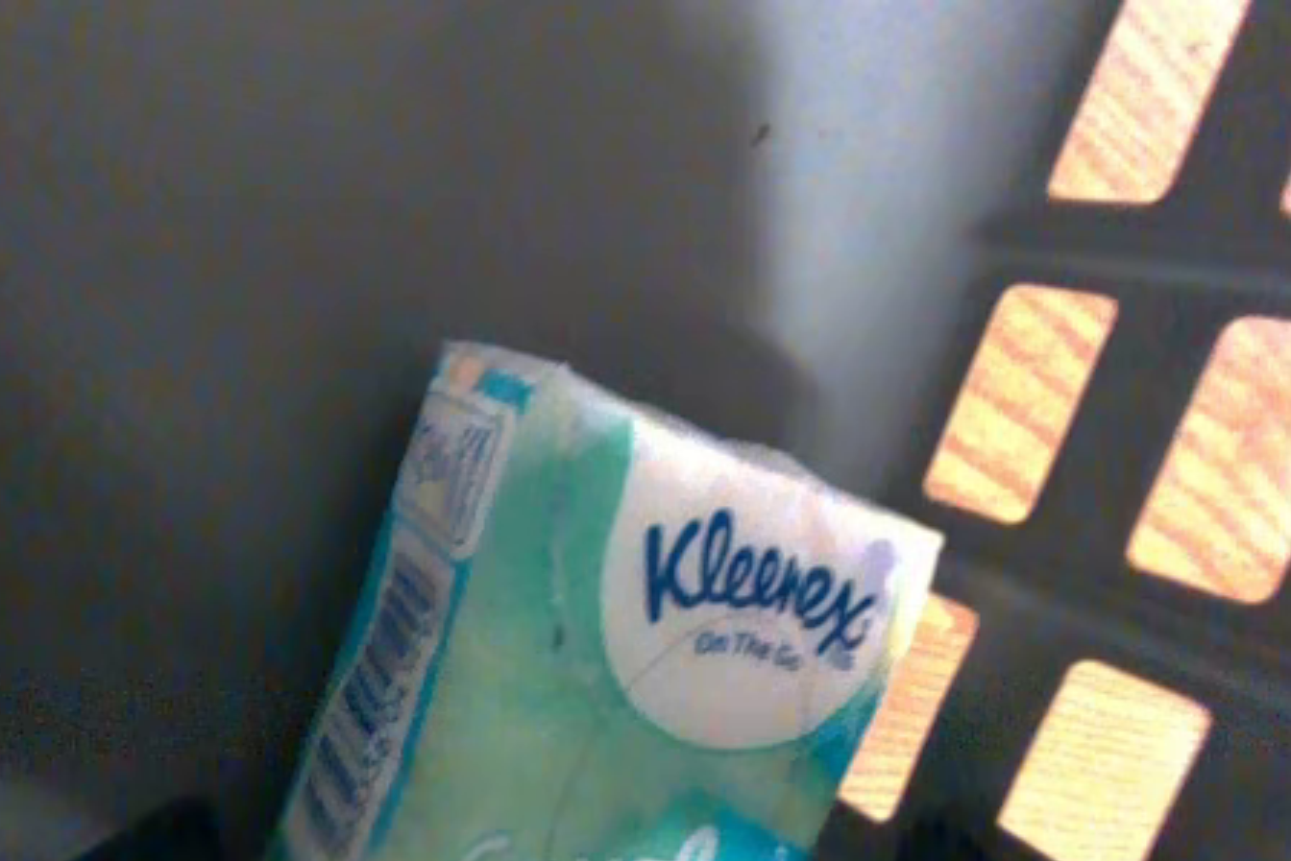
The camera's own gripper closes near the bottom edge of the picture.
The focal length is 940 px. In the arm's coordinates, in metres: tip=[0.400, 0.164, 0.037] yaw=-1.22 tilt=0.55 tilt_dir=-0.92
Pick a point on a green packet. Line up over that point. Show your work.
Green packet: at (629, 637)
Going straight down, the gripper lands at: (539, 851)
Error right in the image: about 0.002 m
Error up in the image: about 0.028 m
Image right, in the arm's axes = (cos(yaw), sin(yaw)) = (cos(-1.22), sin(-1.22)) = (0.344, -0.939)
Image up, in the arm's axes = (-sin(yaw), cos(yaw)) = (0.939, 0.344)
Move = error right * image right + error up * image up = 0.002 * (0.344, -0.939) + 0.028 * (0.939, 0.344) = (0.027, 0.008) m
Goal = tip + move = (0.400, 0.164) + (0.027, 0.008) = (0.427, 0.172) m
Length of the move = sqrt(0.027^2 + 0.008^2) = 0.028 m
Lined up before moving (within 0.02 m)? 0.028 >= 0.02, so no
